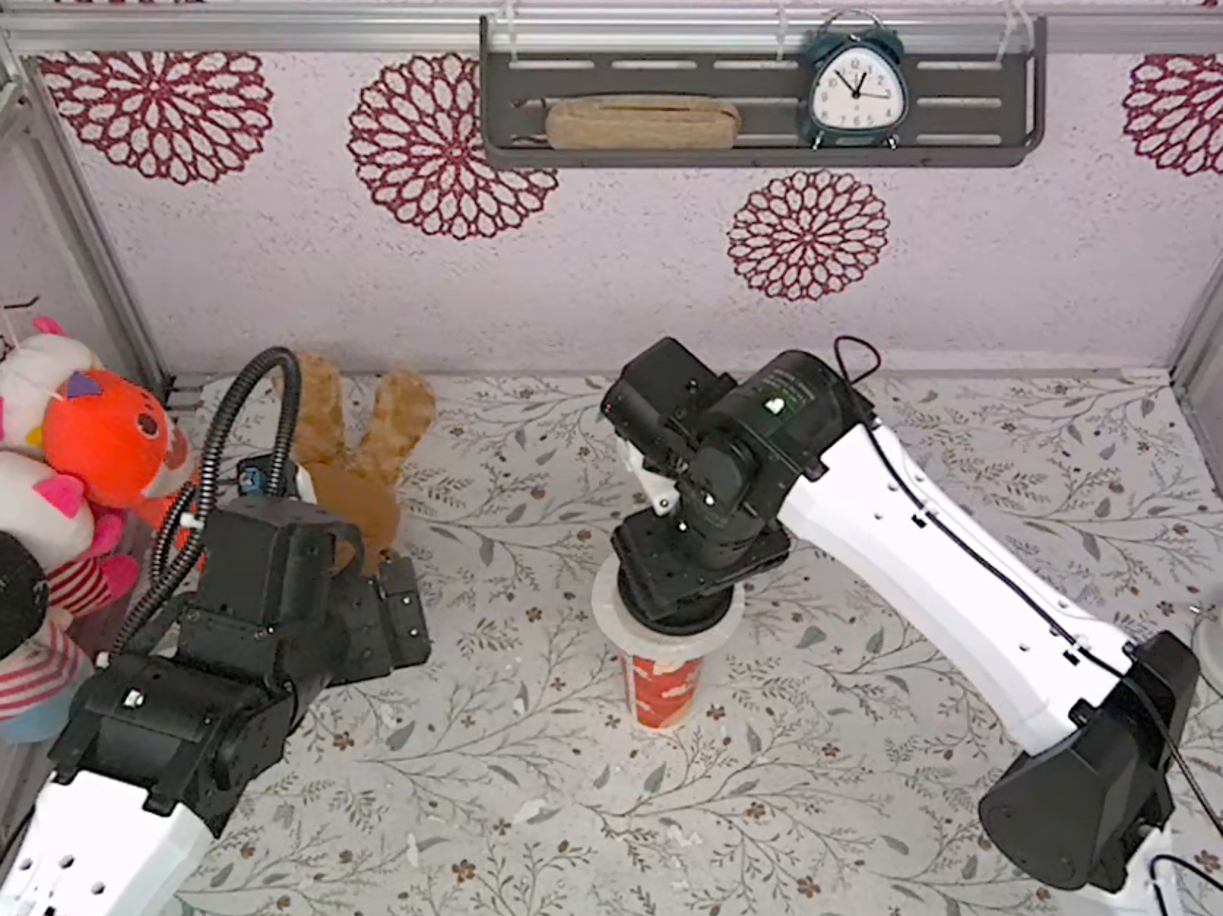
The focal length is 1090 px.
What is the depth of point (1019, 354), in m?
1.278
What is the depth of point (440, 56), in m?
0.991
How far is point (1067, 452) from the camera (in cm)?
117.5
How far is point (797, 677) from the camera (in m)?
1.000
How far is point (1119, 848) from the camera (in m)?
0.553
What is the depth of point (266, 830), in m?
0.910
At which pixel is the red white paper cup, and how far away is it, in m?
(664, 696), 0.899 m
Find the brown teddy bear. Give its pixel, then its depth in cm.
(358, 465), 105.4 cm
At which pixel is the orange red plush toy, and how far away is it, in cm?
(86, 424), 88.4 cm
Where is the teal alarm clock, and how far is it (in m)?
(855, 88), 0.915 m
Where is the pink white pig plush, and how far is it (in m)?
(76, 545), 0.887 m
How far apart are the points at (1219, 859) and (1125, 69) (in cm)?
70.0
